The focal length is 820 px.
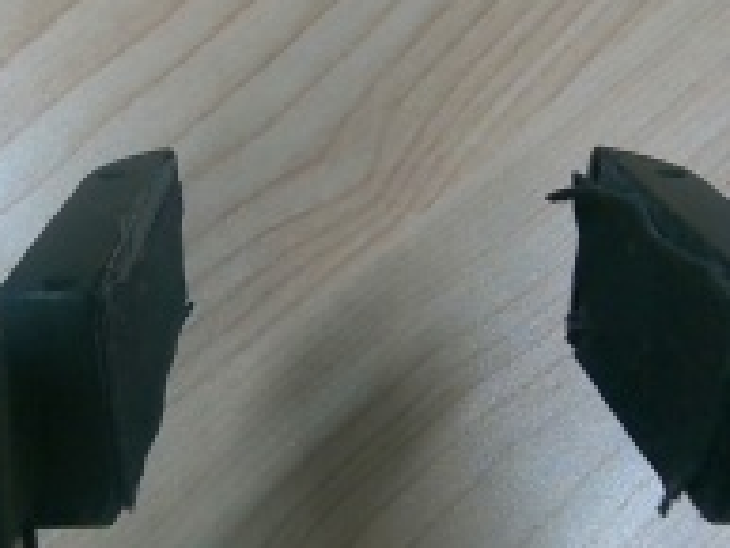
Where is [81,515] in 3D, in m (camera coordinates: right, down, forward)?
(-0.029, 0.024, 0.082)

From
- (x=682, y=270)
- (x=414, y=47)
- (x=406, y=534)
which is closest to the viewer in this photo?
(x=682, y=270)

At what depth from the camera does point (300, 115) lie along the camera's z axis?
5.61 inches

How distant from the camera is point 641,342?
0.09 m

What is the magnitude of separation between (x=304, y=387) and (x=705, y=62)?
94 millimetres

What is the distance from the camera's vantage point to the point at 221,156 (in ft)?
0.46

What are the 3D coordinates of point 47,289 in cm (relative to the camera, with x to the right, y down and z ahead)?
(-3.0, 0.1, 7.6)

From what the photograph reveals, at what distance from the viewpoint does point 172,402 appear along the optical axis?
0.13 metres

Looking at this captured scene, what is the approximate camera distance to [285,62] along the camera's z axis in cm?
14.5

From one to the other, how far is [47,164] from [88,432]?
0.07m

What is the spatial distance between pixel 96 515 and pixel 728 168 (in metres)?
0.12

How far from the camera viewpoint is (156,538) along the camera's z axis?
124 mm

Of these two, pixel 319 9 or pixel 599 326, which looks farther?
pixel 319 9

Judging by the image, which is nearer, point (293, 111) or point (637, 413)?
point (637, 413)

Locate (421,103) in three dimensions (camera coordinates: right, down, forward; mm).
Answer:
(10, -30, 145)

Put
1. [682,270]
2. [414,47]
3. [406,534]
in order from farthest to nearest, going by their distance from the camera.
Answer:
[414,47] > [406,534] > [682,270]

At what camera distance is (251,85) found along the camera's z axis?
0.14 m

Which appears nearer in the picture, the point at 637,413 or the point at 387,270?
the point at 637,413

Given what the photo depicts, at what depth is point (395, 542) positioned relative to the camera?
12.7 centimetres

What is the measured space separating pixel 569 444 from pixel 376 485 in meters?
0.03

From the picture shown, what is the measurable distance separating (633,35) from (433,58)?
0.04 meters

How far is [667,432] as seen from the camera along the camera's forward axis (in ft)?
0.28

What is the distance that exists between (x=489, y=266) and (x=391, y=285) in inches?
0.67
